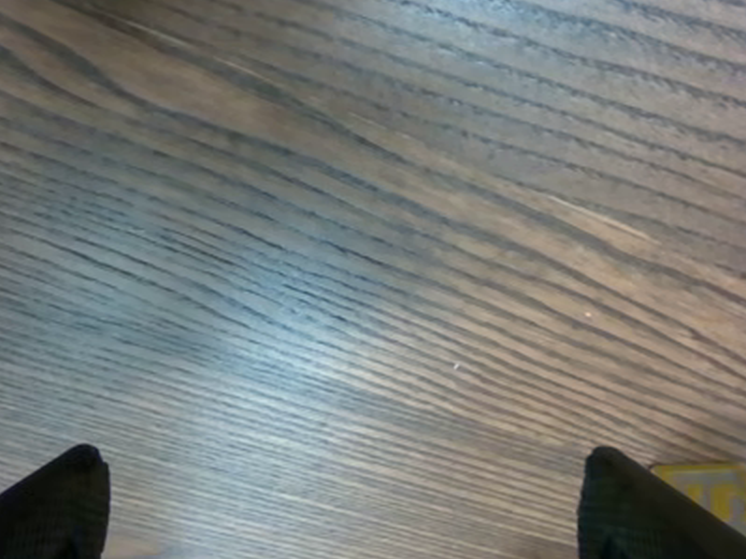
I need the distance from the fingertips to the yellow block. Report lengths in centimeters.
15.8 centimetres
